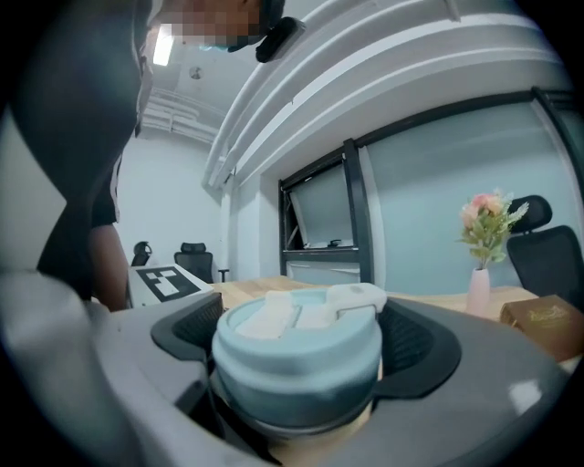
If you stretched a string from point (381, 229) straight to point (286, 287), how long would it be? About 73.3 centimetres.
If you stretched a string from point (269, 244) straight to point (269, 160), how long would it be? About 89.5 centimetres.
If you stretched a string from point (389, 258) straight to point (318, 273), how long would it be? About 63.0 centimetres.
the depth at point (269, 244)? Depth: 145.4 centimetres.
